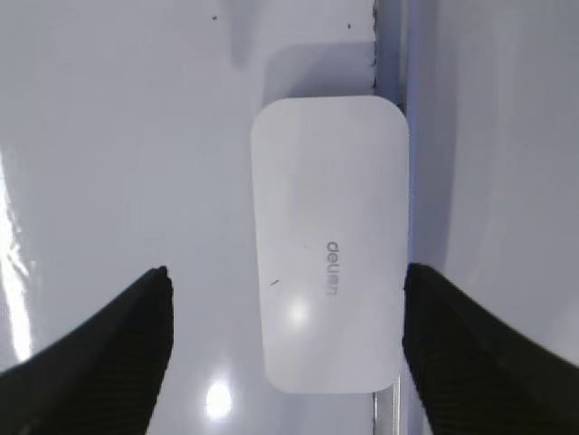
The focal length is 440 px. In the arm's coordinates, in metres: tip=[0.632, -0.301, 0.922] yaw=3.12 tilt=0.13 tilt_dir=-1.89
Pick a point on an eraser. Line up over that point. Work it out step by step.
Eraser: pixel (327, 246)
Spot straight below the gripper: (278, 219)
Gap right in the picture ≈ 0.020 m
Gap up in the picture ≈ -0.011 m
Picture right, in the arm's axes = (cos(yaw), sin(yaw)) = (cos(3.12), sin(3.12)) = (-1.000, 0.022)
Picture up, in the arm's axes = (-sin(yaw), cos(yaw)) = (-0.022, -1.000)
Move = gap right × picture right + gap up × picture up = 0.020 × (-1.000, 0.022) + (-0.011) × (-0.022, -1.000) = (-0.020, 0.011) m
New position = tip + move = (0.632, -0.301) + (-0.020, 0.011) = (0.612, -0.290) m
Distance to move = √((-0.020)² + 0.011²) = 0.023 m
Lined up before the move (within 0.02 m)? 0.023 ≥ 0.02, so no
